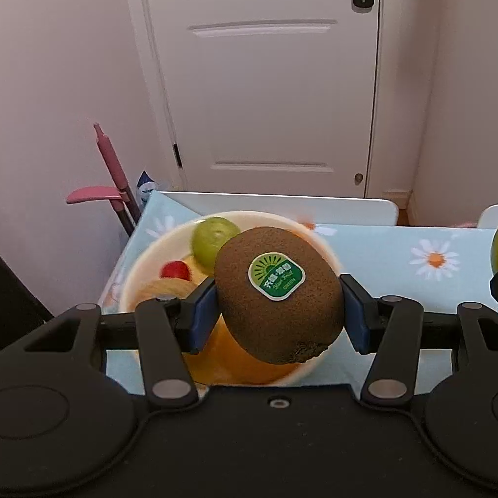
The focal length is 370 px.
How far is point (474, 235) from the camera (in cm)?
38.3
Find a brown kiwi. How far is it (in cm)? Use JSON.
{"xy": [291, 328], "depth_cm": 12.3}
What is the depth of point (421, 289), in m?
0.339
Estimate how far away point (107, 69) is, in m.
1.003
